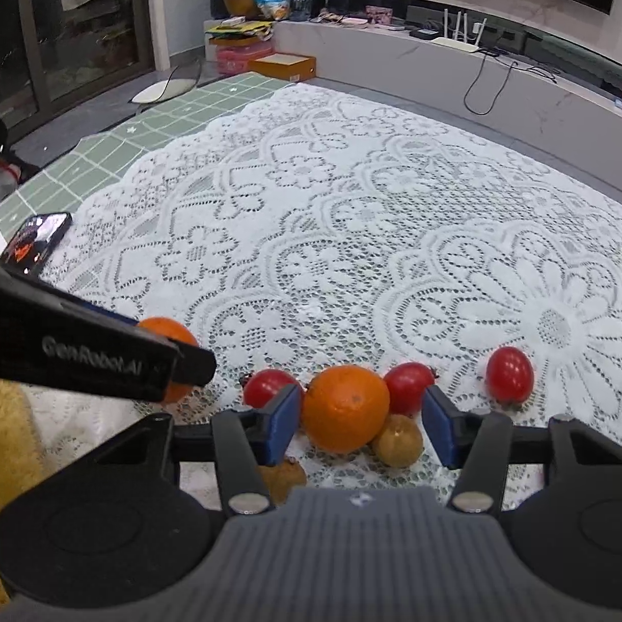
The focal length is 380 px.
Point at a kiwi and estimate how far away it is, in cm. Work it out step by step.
Location: (397, 445)
Opposite edges: (386, 464), (413, 420)
Span in pixels = sqrt((413 - 386)^2 + (464 - 420)^2) = 52 px
True span: about 2.5 cm
Distance from the camera = focal length * true span / span in pixels = 380 * 2.5 / 52 = 18.3 cm
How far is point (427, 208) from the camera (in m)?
0.336
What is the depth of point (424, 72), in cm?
146.0
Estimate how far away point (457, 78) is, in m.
1.404
